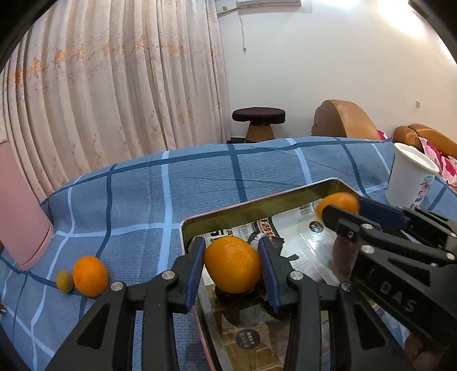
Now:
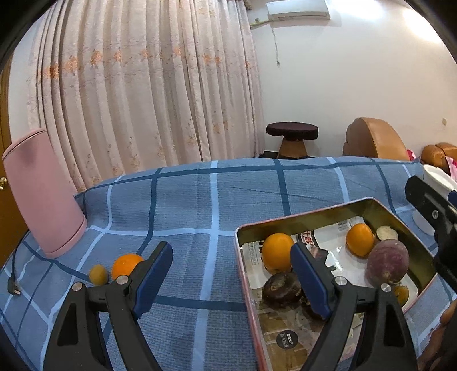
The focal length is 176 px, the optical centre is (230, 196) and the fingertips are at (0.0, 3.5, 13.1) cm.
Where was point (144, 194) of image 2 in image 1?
[100, 193]
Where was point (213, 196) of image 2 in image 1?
[165, 188]
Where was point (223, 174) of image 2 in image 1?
[174, 164]
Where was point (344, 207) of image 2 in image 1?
[304, 189]
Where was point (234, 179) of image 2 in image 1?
[185, 168]
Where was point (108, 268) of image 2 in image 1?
[72, 273]
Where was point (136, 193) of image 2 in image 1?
[94, 192]
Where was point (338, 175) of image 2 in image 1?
[299, 156]
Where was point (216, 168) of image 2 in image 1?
[167, 159]
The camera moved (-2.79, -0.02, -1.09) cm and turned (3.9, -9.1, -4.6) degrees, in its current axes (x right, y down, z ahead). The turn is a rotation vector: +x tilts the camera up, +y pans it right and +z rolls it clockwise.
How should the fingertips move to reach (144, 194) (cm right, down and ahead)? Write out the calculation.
Match in image 1: (100, 193)
Lens distortion: too large to triangulate
Depth by eye ≈ 27.8 cm
Right of the camera ≈ -14.8 cm
Down from the camera ≈ -0.3 cm
From the fingertips = (right, down, depth) − fingertips = (-14.8, -0.3, 27.8) − (0.0, 3.5, 13.1) = (-14.8, -3.8, 14.7) cm
Between the fingers? no
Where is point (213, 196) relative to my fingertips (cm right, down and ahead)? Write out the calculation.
Match in image 1: (165, 188)
Lens distortion: too large to triangulate
Depth by eye ≈ 26.6 cm
Right of the camera = (x − centre x) × depth / focal length = (213 − 230) × 26.6 / 176 = -2.6 cm
Down from the camera = (y − centre y) × depth / focal length = (196 − 196) × 26.6 / 176 = 0.0 cm
From the fingertips = (right, down, depth) − fingertips = (-2.6, 0.0, 26.6) − (0.0, 3.5, 13.1) = (-2.6, -3.5, 13.5) cm
Between the fingers? no
